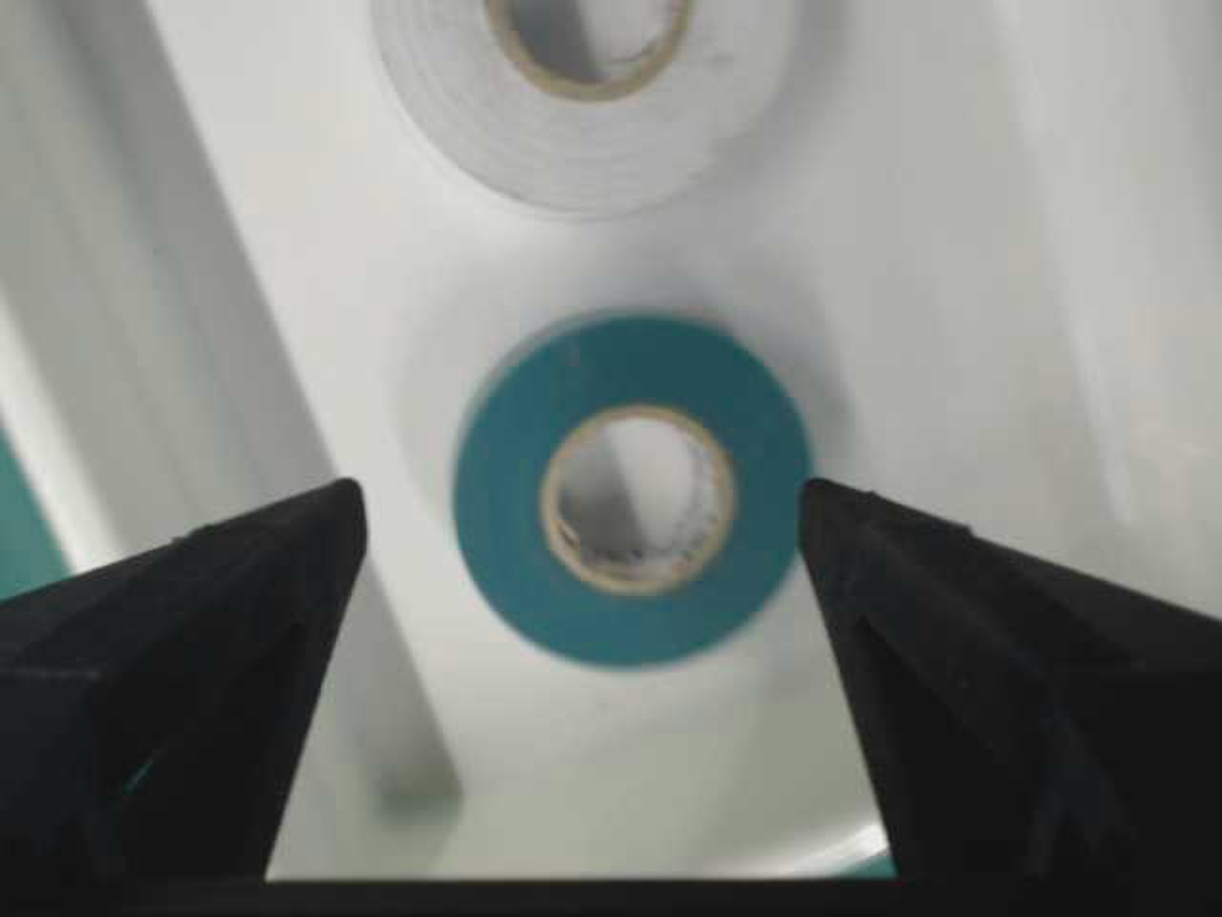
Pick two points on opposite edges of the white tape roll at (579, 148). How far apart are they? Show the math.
True size ≈ 6.4 cm
Edge pixels: (405, 107), (766, 107)
Size in the image = 766 - 405 = 361 px
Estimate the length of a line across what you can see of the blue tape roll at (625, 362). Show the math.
True size ≈ 6.8 cm
Edge pixels: (593, 663), (664, 317)
Size in the image = √((664 - 593)² + (663 - 317)²) = 353 px
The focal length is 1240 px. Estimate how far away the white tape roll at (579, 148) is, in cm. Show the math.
Distance = focal length × true size / size in the image = 1240 × 6.4 / 361 = 22.0 cm
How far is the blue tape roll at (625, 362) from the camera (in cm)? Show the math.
Distance = focal length × true size / size in the image = 1240 × 6.8 / 353 = 23.9 cm
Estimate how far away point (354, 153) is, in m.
0.231
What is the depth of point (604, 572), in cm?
23.9
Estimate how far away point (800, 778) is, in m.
0.249
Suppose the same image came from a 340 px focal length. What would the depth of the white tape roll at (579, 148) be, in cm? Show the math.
Distance = focal length × true size / size in the image = 340 × 6.4 / 361 = 6.0 cm
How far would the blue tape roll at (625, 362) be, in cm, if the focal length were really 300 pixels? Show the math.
Distance = focal length × true size / size in the image = 300 × 6.8 / 353 = 5.8 cm
